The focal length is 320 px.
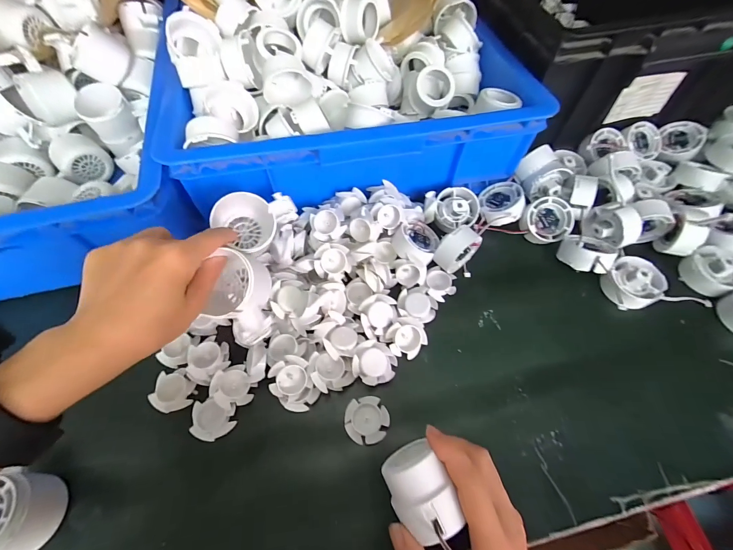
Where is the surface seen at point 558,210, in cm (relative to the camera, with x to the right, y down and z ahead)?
(23.0, -7.7, 38.6)

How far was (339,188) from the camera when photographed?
1.280ft

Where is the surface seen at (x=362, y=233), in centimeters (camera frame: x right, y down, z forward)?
(-0.4, -4.9, 37.5)

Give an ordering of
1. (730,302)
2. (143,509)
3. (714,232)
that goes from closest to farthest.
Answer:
(143,509)
(730,302)
(714,232)

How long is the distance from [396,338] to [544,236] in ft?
0.72

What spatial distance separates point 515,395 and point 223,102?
43.4 centimetres

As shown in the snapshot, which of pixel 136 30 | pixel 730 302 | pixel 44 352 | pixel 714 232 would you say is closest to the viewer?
pixel 44 352

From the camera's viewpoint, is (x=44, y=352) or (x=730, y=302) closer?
(x=44, y=352)

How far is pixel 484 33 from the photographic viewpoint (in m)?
0.42

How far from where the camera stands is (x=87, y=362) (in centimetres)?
19.7

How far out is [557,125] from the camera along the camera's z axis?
427mm

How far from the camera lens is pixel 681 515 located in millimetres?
732

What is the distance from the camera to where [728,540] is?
916 millimetres

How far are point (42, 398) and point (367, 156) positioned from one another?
0.32 meters

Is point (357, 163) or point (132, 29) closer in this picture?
point (357, 163)

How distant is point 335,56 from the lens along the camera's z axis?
39.2cm

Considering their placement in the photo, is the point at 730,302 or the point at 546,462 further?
the point at 730,302

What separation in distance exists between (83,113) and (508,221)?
1.819 ft

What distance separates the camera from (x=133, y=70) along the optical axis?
0.44 m

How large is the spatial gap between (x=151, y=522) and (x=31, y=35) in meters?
0.59

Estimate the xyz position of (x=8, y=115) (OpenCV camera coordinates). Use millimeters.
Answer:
(-450, -201, 406)

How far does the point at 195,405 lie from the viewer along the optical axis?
309mm
